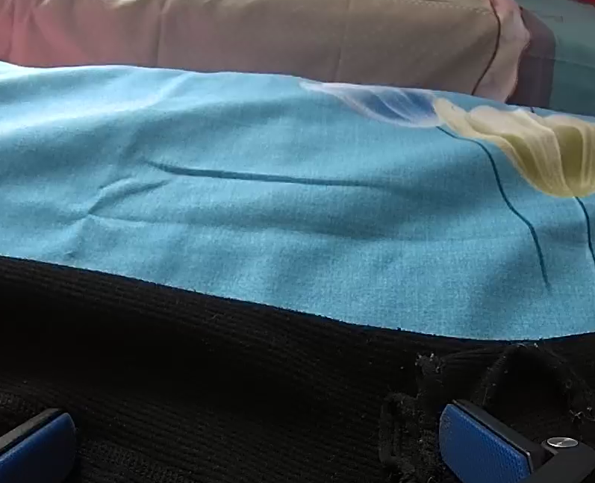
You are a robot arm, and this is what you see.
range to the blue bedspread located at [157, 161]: 256 millimetres.
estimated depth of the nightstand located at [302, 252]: No nightstand in view.
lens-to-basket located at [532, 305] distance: Not found.
